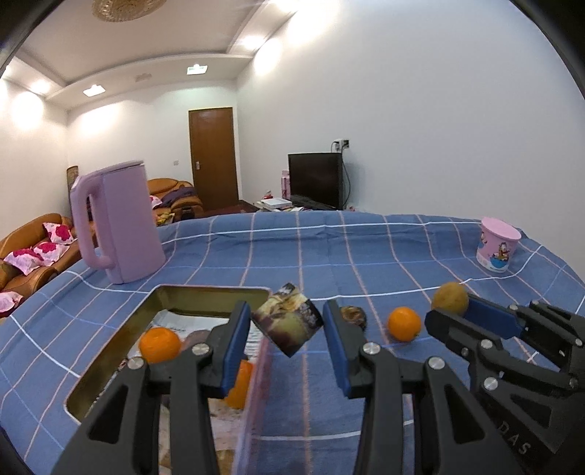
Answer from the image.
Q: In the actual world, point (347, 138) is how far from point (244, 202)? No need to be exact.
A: 3.1 m
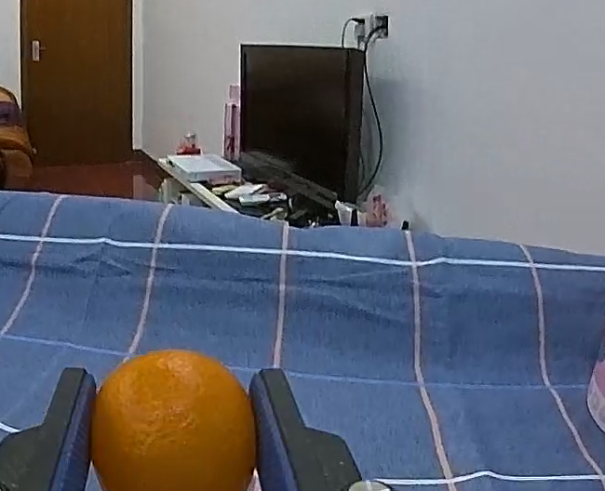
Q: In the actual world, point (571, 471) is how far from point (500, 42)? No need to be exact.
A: 1.2 m
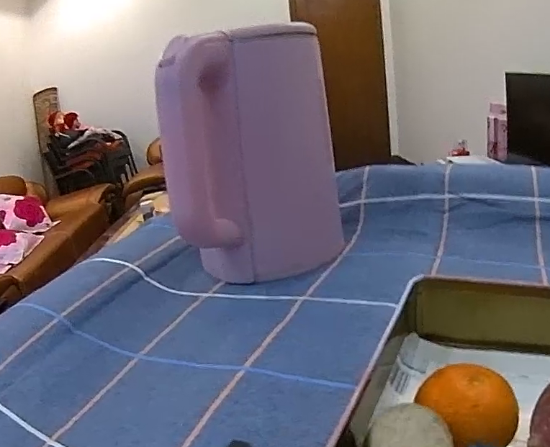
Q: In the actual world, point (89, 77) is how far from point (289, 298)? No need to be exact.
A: 4.4 m
